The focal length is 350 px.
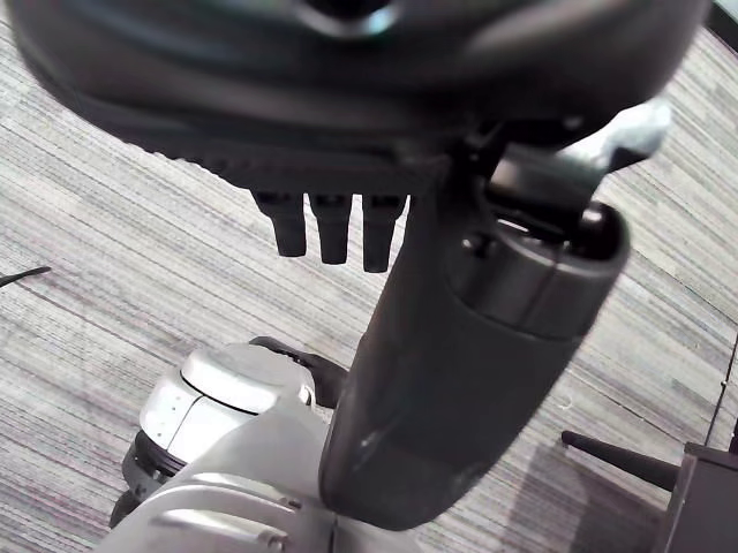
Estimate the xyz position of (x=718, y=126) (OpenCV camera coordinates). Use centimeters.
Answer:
(94.2, -44.6, 89.7)

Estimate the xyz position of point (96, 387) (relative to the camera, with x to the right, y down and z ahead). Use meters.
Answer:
(-0.420, 0.149, 0.528)

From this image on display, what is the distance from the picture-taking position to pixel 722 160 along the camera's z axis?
883mm

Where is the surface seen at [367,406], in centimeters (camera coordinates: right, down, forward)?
(-0.1, 3.1, 9.3)

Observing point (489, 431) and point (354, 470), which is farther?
point (354, 470)

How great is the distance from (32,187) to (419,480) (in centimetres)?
73.3

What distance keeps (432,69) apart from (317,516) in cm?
15.2

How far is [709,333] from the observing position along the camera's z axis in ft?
2.632

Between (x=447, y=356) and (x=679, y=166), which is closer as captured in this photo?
(x=447, y=356)

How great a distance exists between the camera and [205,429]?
0.785 ft

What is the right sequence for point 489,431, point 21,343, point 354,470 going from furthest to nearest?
point 21,343 > point 354,470 > point 489,431

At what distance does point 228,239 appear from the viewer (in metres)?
0.591

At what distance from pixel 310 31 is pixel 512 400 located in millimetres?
74

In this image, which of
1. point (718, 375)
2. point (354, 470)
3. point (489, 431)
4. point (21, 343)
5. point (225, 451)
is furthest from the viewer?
point (718, 375)

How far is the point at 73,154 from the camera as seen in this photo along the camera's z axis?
551 millimetres

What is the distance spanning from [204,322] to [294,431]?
0.428 m

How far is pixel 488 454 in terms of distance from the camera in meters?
0.086

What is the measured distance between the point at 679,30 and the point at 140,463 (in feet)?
1.101

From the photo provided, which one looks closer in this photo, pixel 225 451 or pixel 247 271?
pixel 225 451

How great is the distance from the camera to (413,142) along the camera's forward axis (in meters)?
0.053

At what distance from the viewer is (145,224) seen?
0.565 metres

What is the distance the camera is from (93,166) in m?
0.556

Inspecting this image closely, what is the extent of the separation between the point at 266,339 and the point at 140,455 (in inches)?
12.94
